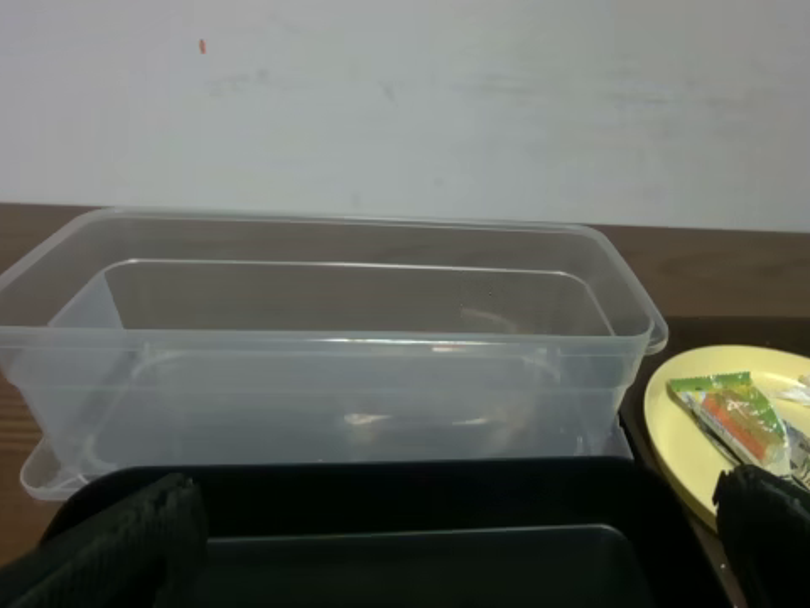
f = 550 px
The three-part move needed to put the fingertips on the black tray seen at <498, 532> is 0.021 m to the right, 0.148 m down and 0.123 m forward.
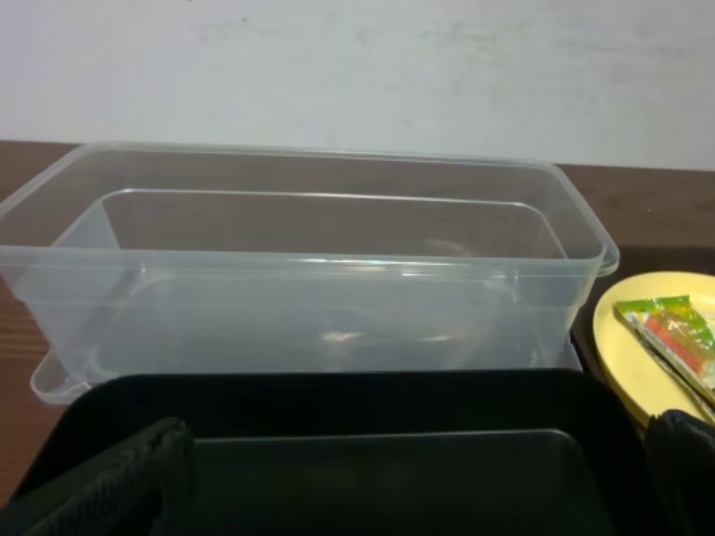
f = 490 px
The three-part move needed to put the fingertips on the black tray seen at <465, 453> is 0.026 m to the right, 0.129 m down and 0.117 m forward.
